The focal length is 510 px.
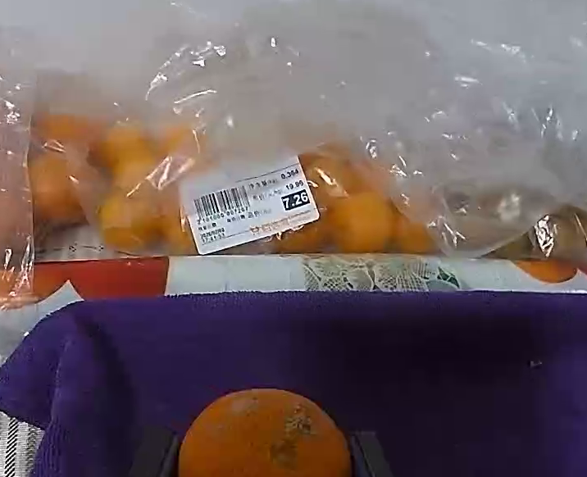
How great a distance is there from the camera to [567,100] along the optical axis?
0.258 meters

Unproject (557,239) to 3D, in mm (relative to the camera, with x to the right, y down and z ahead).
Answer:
(156, -4, 269)

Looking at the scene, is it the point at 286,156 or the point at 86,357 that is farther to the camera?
the point at 286,156

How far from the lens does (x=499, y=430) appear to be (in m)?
0.186

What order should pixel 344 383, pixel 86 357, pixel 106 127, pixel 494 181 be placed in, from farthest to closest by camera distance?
pixel 494 181 → pixel 106 127 → pixel 344 383 → pixel 86 357

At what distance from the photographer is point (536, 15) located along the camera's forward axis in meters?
0.235

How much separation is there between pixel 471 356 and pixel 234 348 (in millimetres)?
102

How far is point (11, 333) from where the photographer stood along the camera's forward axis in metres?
0.163

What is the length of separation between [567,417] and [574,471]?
2.8 centimetres

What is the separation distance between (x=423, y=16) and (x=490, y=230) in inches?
4.65

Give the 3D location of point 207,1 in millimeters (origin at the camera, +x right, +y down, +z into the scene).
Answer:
(-42, -124, 238)

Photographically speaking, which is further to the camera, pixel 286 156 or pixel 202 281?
pixel 286 156

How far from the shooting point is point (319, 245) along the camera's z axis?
0.745 ft

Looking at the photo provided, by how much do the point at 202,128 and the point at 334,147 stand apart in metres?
0.064

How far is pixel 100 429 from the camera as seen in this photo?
137mm

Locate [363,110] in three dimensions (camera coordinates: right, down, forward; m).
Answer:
(0.035, -0.065, 0.247)

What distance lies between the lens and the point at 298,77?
23.8cm

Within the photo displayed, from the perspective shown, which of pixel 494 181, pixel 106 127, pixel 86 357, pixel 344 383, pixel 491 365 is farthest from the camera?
pixel 494 181

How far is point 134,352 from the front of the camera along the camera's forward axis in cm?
16.1

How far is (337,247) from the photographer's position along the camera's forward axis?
0.750 feet

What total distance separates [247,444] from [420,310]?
11.3 centimetres

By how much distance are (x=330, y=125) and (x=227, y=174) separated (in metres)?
0.056

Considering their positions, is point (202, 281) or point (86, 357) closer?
point (86, 357)
